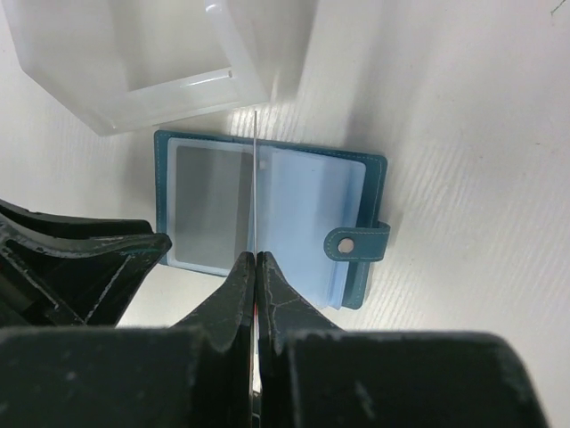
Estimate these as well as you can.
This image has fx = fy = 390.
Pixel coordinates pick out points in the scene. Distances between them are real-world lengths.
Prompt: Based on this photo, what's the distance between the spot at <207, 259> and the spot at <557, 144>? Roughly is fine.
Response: About 23 centimeters.

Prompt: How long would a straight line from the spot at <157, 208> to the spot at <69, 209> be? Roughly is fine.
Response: It's about 9 centimeters.

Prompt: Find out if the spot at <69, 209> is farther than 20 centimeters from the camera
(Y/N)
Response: Y

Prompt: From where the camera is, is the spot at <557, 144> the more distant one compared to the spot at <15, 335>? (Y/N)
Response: Y

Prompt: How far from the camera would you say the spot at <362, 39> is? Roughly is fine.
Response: It's 23 centimeters away.

